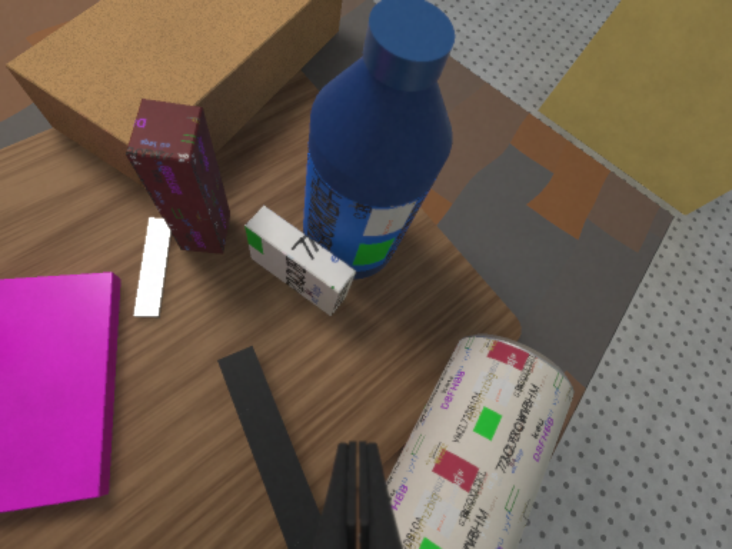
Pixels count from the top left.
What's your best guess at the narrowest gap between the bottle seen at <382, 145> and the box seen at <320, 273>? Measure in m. 0.006 metres
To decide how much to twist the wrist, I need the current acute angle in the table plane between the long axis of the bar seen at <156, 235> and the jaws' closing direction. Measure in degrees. 88°
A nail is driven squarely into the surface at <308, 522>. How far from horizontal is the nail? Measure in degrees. 90°
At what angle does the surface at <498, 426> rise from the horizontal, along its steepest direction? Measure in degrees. 13°
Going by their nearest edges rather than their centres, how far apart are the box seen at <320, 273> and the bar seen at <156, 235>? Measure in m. 0.050 metres
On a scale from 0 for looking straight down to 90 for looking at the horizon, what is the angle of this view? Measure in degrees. 23°
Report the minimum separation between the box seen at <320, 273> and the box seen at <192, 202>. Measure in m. 0.018 metres
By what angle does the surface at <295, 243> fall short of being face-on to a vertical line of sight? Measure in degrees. 0°
